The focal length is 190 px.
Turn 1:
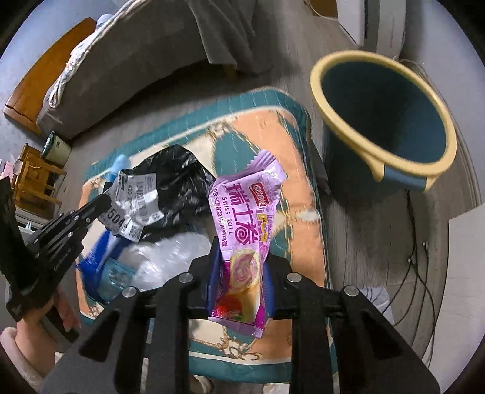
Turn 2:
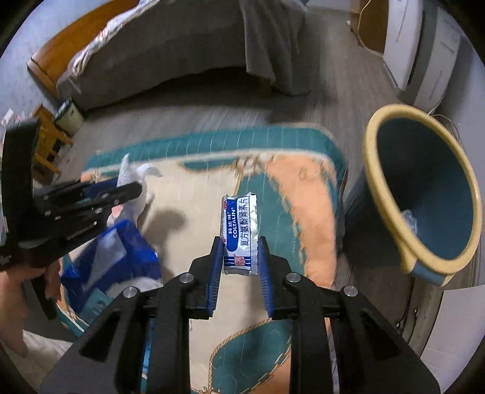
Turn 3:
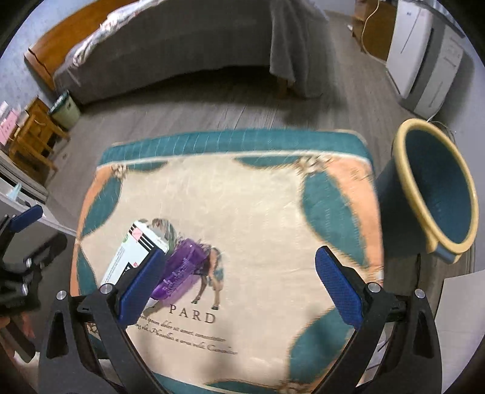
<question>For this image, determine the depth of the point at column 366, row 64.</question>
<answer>About 725 mm</answer>
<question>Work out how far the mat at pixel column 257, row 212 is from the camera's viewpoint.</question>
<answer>About 232 mm</answer>
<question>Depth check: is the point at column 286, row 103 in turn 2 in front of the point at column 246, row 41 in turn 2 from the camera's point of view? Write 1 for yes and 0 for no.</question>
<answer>0</answer>
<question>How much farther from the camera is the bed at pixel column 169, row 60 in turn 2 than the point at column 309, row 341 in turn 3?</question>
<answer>396 mm</answer>
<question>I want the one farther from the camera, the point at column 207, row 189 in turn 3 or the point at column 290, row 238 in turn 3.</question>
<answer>The point at column 207, row 189 in turn 3</answer>
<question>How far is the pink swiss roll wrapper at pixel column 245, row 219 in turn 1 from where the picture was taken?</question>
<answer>About 109 mm</answer>
